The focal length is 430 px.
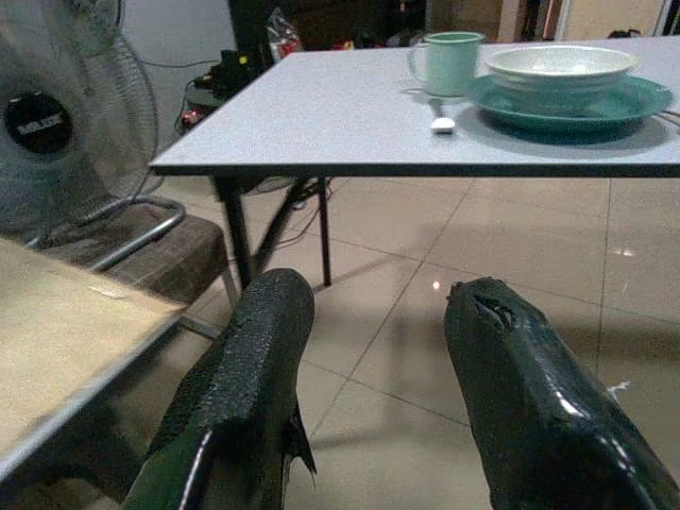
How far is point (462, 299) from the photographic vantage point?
8.9 centimetres

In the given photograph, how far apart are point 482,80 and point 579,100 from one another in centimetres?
13.6

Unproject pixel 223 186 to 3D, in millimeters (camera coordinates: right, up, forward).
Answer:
(-158, 90, 577)

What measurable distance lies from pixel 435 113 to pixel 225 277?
0.634 metres

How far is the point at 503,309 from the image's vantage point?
0.251ft

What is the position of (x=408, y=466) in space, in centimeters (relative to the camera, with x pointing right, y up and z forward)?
(13.4, -43.5, 88.4)

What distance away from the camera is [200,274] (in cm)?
90.6

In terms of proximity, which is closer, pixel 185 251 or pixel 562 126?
pixel 562 126

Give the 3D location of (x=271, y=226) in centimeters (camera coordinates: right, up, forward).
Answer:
(-13.5, 5.2, 82.5)

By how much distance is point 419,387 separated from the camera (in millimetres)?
1033

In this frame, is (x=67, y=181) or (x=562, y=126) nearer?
(x=562, y=126)

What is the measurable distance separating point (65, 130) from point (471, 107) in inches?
28.86

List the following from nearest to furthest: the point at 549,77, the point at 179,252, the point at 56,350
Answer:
the point at 56,350, the point at 549,77, the point at 179,252

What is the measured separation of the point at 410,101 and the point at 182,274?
21.67 inches

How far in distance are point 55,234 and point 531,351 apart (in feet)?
3.541

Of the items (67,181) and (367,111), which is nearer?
(367,111)

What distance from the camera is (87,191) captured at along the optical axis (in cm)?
92.9

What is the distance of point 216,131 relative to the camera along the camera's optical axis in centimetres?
60.1

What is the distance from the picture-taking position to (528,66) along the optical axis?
0.560m

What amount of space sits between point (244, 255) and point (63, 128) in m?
0.461

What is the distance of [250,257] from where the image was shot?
27.06 inches

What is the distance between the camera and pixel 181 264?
868mm

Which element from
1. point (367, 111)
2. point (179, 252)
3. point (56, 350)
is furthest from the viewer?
point (179, 252)
